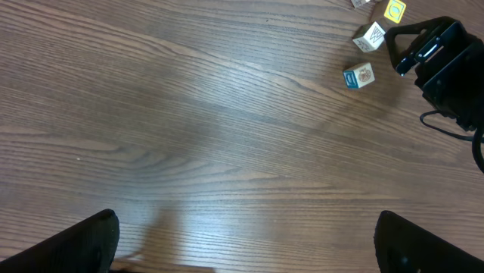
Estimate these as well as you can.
In a sideways sweep starting at the far right edge of the camera view, does the gripper line up with the pale wooden cube at (382, 10) after or before its current spot? Format: JSON -> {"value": "before"}
Suppose the wrist-camera picture is spun 180 degrees. Of the pale wooden cube at (382, 10) or the block at (358, 75), which ends up closer to the image's top? Format: JSON -> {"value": "the block"}
Suppose two copies of the pale wooden cube at (382, 10) slid sideways at the same speed in opposite directions. Which way, left or right, is the one that exits the photo first going? Format: JSON -> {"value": "right"}
